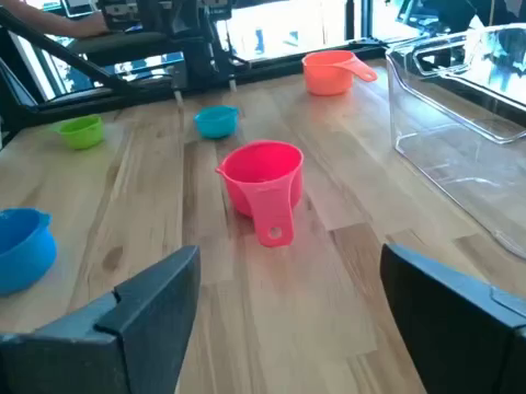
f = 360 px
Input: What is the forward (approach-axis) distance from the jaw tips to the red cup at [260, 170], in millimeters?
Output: About 269 mm
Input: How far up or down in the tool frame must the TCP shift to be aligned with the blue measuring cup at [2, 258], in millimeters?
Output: 89 mm down
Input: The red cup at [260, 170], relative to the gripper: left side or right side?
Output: Left
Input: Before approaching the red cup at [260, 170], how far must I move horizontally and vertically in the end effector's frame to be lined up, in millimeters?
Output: 12 mm left / 49 mm down
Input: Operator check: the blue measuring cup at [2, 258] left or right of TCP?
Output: Left
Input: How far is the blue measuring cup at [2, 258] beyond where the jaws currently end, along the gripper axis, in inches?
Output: About 5.9 in
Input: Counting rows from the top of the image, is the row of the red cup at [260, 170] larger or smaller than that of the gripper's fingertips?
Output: Smaller
